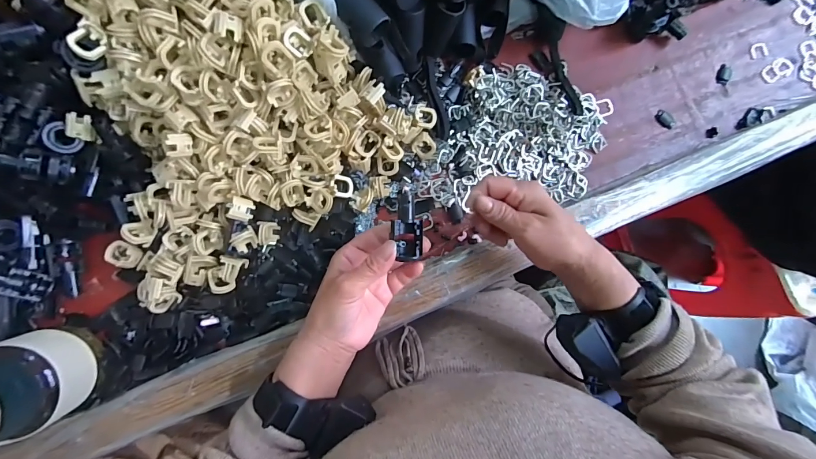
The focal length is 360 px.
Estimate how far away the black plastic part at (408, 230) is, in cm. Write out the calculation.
Opposite edges: (404, 191), (407, 262)
Actual span: about 5.8 cm
Apparent span = sqrt((407 - 404)^2 + (262 - 191)^2) = 71 px
Distance = focal length * actual span / apparent span = 360 * 5.8 / 71 = 29.4 cm
